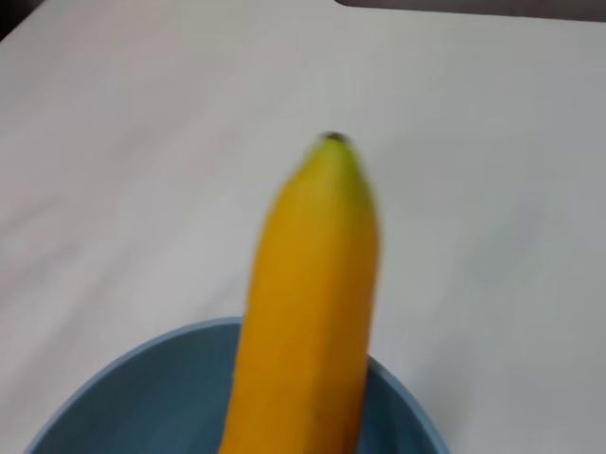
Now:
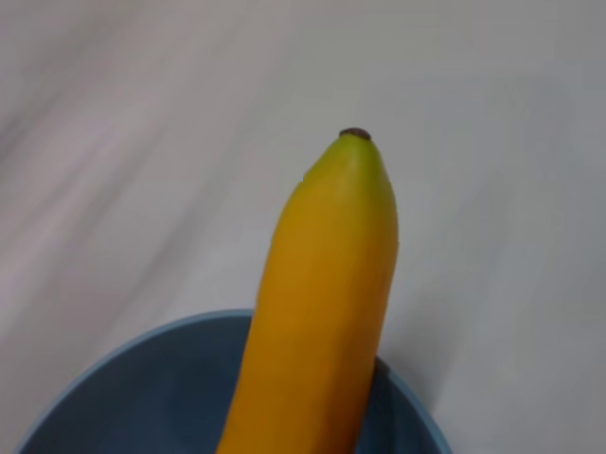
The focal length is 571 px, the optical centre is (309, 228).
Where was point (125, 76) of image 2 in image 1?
[159, 194]
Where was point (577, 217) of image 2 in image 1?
[572, 361]
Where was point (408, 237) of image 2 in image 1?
[418, 372]
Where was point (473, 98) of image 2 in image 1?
[476, 237]
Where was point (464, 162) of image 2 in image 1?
[468, 299]
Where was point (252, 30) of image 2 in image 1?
[275, 157]
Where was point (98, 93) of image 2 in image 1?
[134, 210]
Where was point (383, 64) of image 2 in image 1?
[394, 198]
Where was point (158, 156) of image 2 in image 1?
[189, 276]
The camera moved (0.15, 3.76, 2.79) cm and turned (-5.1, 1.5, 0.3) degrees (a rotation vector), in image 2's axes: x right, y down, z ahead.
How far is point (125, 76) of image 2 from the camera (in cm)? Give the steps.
Same point in image 1: (159, 194)
Lens distortion: small
Corrected for the turn = (159, 194) rotated by (5.1, -1.5, -0.3) degrees = (141, 143)
Disparity in y = 143 - 76 = 67 px
Pixels from centre = 143 - 228 = -85 px
Depth = (focal length * move down - pixels from centre * move ahead) / disparity = (571 * 3.76 - (-85) * 2.79) / 67 = (2146.96 - (-237.15)) / 67 = 2384.11 / 67 = 35.6 cm
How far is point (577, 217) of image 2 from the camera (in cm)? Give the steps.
Same point in image 1: (572, 361)
Lens distortion: small
Corrected for the turn = (572, 361) rotated by (5.1, -1.5, -0.3) degrees = (551, 306)
Disparity in y = 306 - 217 = 89 px
Pixels from centre = 306 - 228 = 78 px
Depth = (focal length * move down - pixels from centre * move ahead) / disparity = (571 * 3.76 - 78 * 2.79) / 89 = (2146.96 - 217.62) / 89 = 1929.34 / 89 = 21.7 cm
